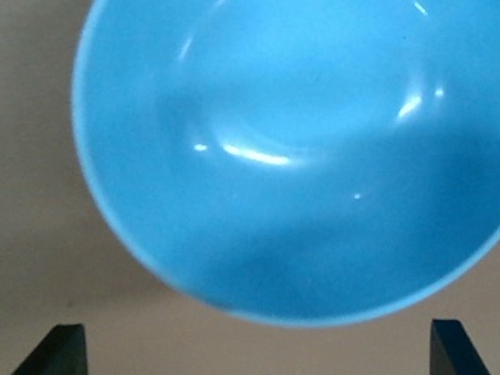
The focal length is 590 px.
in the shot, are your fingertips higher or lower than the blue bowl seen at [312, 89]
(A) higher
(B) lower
(B) lower
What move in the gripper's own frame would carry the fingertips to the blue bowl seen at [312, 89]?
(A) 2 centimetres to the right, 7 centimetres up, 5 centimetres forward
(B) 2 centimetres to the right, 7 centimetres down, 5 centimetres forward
(A) 2 centimetres to the right, 7 centimetres up, 5 centimetres forward
